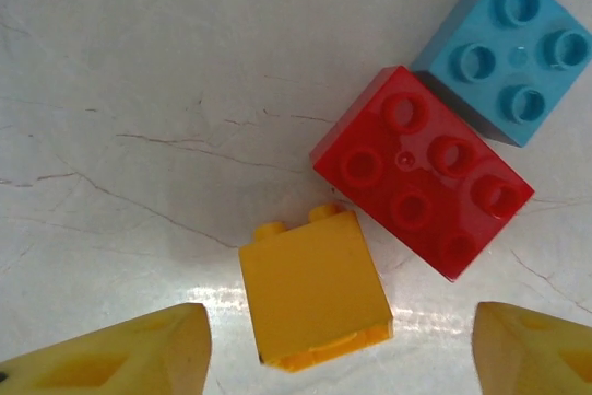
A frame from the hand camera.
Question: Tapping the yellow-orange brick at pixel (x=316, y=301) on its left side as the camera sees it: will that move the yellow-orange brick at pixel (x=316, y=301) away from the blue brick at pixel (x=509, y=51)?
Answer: No.

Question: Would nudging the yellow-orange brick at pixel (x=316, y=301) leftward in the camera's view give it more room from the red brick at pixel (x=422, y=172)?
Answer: Yes.

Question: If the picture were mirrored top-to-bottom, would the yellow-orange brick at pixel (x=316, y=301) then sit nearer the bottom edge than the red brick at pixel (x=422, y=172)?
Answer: No.

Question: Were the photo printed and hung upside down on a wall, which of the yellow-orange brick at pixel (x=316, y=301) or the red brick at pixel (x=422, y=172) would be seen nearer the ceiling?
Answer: The yellow-orange brick.

